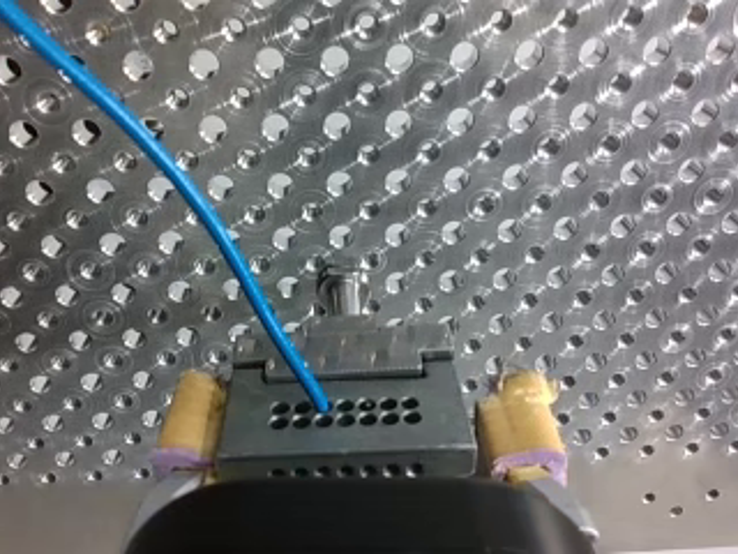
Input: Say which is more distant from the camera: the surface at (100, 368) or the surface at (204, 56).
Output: surface at (100, 368)
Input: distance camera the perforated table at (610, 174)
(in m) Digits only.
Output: 0.239
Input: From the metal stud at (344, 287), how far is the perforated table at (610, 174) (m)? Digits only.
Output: 0.098
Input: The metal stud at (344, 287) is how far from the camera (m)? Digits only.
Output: 0.246
